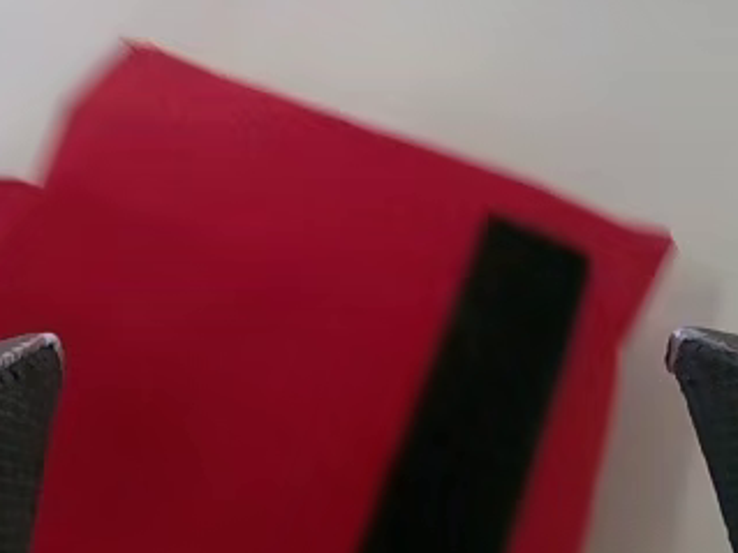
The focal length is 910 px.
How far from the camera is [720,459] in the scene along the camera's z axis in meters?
0.10

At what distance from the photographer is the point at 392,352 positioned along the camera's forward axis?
0.17 metres

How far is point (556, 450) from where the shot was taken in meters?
0.18

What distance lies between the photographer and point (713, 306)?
212 millimetres

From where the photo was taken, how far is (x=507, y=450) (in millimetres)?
160

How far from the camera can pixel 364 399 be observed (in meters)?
0.16

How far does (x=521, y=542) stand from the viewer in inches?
6.06

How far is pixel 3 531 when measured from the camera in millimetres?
77
